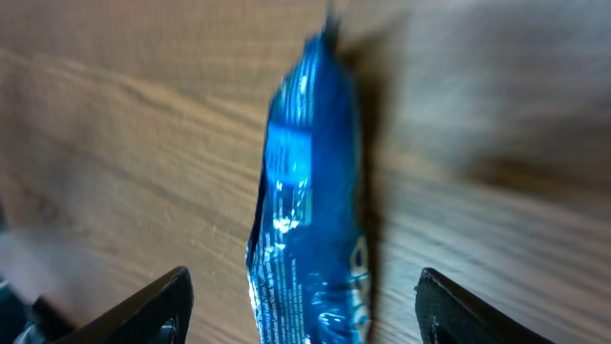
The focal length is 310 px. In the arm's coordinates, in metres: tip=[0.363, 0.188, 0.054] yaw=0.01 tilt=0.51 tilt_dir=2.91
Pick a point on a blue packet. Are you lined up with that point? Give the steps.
Blue packet: at (306, 247)
Going straight down, the gripper lands at: (342, 236)
Error right in the image ≈ -0.011 m
Error up in the image ≈ -0.004 m
Image right, in the arm's axes = (cos(yaw), sin(yaw)) = (cos(0.01), sin(0.01)) = (1.000, 0.010)
Image up, in the arm's axes = (-sin(yaw), cos(yaw)) = (-0.010, 1.000)
Move = error right * image right + error up * image up = -0.011 * (1.000, 0.010) + (-0.004) * (-0.010, 1.000) = (-0.011, -0.004) m
Goal = tip + move = (0.363, 0.188) + (-0.011, -0.004) = (0.352, 0.184) m
Distance to move = sqrt((-0.011)^2 + (-0.004)^2) = 0.012 m
Lined up (within 0.02 m)? 0.012 < 0.02, so yes
